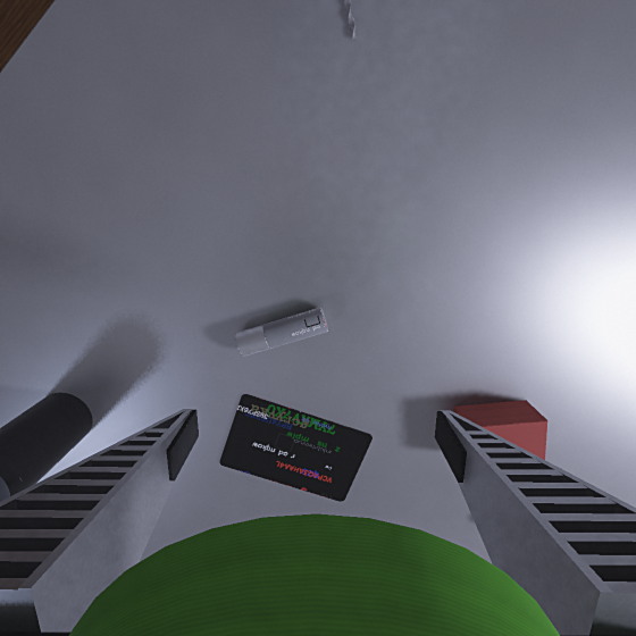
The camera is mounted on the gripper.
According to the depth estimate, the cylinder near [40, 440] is 19.9cm from the camera.
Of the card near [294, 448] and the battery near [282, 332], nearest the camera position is the battery.
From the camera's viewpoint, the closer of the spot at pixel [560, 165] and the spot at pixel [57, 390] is the spot at pixel [560, 165].
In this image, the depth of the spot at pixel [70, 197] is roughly 20.3cm.
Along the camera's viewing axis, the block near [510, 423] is 21.1cm out.
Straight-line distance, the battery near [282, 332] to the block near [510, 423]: 13.5cm.
